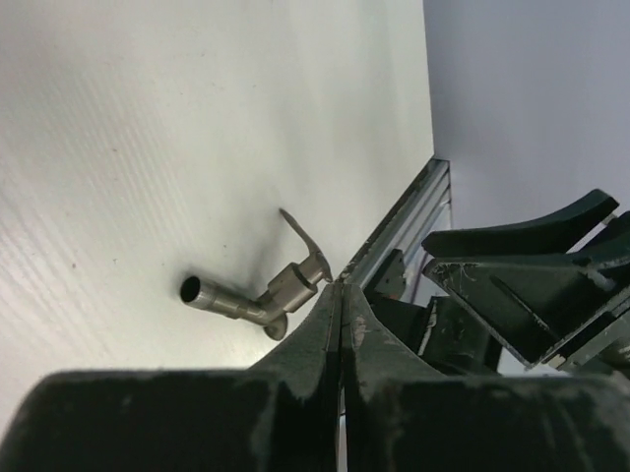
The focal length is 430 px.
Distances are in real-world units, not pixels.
[request] Could you work out the distance between the spot at pixel column 81, row 260 and the spot at pixel column 310, row 39?
[reply] 0.232m
[request] Could you work out the distance between the spot at pixel column 120, row 188 and the spot at pixel column 446, row 261?
[reply] 0.178m
[request] Could you work out the distance between the spot at pixel column 244, row 56 and the spot at pixel column 484, row 44?
[reply] 0.385m
[request] What is the distance between the camera and the spot at pixel column 446, row 261?
[reply] 0.232m
[request] So how far away from us is the spot at pixel column 120, row 188 in this picture?
[reply] 0.228m
[request] Answer this for the image: the spot at pixel column 81, row 260 closer to the camera than the spot at pixel column 484, row 44?
[reply] yes
[request] Can you tell how far the spot at pixel column 244, row 56 is from the camera?
[reply] 0.282m
[request] Of the spot at pixel column 310, row 39 and the spot at pixel column 400, row 119, which sits deeper in the scene?
[reply] the spot at pixel column 400, row 119
